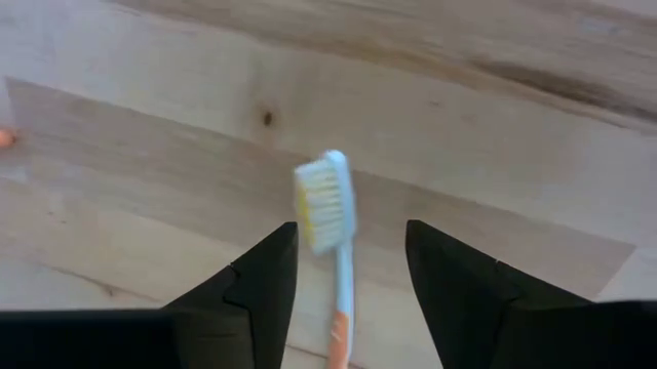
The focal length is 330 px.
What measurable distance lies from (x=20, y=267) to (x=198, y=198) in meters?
0.11

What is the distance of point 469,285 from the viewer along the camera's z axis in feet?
0.24

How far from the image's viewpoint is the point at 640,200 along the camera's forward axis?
0.10 m

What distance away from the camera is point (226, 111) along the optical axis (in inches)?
4.16

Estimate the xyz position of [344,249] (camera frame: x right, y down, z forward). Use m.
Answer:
(0.006, 0.025, 0.120)

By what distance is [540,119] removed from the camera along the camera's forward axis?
0.09 metres

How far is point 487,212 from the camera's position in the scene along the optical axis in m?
0.11

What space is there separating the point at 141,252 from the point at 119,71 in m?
0.07

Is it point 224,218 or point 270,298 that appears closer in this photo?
point 270,298

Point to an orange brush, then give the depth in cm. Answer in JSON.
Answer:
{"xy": [331, 235], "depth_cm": 10.9}

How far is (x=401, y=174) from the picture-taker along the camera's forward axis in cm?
10.5

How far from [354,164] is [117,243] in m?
0.11

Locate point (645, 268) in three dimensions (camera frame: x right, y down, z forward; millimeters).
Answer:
(102, 28, 106)

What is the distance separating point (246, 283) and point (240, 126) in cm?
5.7

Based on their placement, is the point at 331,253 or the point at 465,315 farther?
the point at 331,253

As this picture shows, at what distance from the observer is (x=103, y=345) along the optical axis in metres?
0.04

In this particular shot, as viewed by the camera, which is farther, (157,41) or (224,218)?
(224,218)

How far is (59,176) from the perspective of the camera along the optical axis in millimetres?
129
